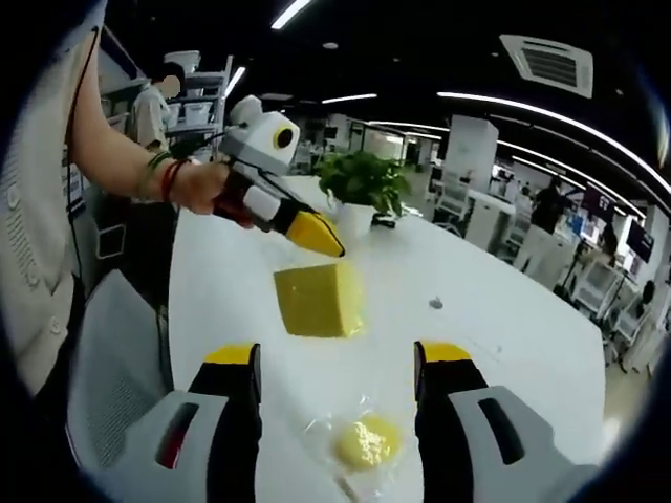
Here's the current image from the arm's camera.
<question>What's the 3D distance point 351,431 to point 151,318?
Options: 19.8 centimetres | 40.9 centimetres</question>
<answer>40.9 centimetres</answer>
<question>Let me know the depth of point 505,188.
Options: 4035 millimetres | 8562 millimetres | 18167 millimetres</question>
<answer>4035 millimetres</answer>
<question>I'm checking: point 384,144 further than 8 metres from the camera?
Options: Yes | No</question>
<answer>No</answer>
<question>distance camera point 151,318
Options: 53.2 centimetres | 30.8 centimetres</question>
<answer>30.8 centimetres</answer>
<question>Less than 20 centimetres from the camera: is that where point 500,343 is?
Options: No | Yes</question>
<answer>No</answer>
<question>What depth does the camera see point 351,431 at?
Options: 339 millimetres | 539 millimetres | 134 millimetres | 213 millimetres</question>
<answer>213 millimetres</answer>
